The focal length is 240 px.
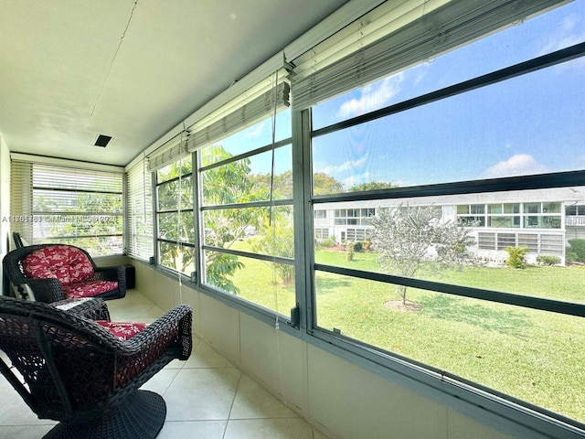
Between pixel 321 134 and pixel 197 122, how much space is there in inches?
61.5

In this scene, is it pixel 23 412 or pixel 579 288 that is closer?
pixel 579 288

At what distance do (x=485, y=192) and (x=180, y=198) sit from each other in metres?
2.86

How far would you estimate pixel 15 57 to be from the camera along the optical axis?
62.9 inches

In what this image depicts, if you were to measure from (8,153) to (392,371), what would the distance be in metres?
5.42

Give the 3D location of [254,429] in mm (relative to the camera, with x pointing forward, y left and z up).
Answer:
(1469, 228, -1262)

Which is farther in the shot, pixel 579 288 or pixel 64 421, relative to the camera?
pixel 64 421

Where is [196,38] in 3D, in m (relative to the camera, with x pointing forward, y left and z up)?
(1.48, 0.58, 1.09)

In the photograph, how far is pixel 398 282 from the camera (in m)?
1.19

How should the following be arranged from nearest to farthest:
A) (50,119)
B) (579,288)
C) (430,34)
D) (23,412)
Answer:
(579,288) → (430,34) → (23,412) → (50,119)

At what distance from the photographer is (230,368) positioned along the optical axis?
6.91ft

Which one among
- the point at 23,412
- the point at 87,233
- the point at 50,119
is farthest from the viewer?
the point at 87,233

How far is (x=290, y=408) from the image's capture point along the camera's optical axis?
1.64m

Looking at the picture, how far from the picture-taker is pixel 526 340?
882 mm

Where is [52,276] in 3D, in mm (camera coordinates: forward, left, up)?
(3033, 2980, -710)

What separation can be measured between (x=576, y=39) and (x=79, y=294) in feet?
13.9

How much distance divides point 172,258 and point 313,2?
3.14 metres

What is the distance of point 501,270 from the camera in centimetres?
95

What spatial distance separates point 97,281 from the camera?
10.8ft

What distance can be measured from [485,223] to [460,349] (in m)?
0.53

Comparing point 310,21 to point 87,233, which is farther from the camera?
point 87,233

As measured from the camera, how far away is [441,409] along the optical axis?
3.33 ft

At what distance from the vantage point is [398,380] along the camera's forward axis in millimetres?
1121
